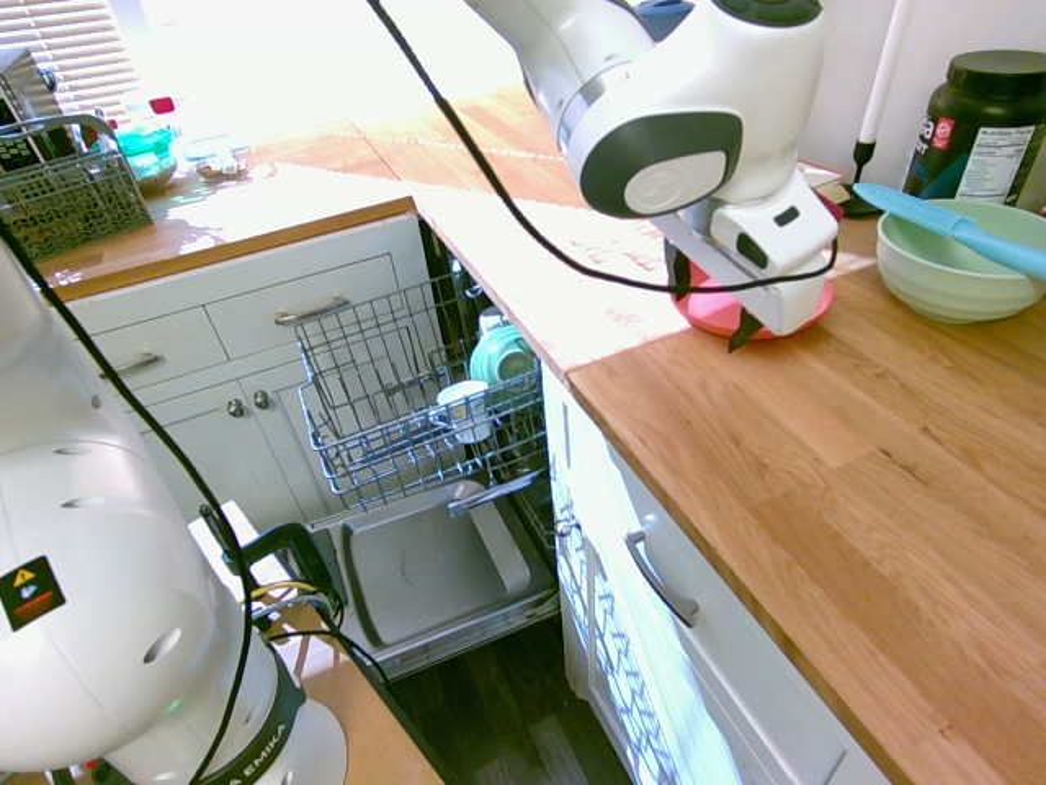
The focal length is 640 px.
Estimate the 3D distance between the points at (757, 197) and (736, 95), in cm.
9.5
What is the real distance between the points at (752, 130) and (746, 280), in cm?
15.4
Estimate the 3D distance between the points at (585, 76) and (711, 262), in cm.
22.2
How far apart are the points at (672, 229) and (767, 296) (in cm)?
12.3
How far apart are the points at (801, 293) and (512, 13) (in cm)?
30.1
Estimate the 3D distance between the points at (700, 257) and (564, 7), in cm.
25.1
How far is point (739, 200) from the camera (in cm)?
48.4
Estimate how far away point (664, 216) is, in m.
0.61
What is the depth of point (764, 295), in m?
0.54
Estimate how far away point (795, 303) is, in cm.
51.7
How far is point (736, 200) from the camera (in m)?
0.48
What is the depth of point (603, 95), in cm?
41.7
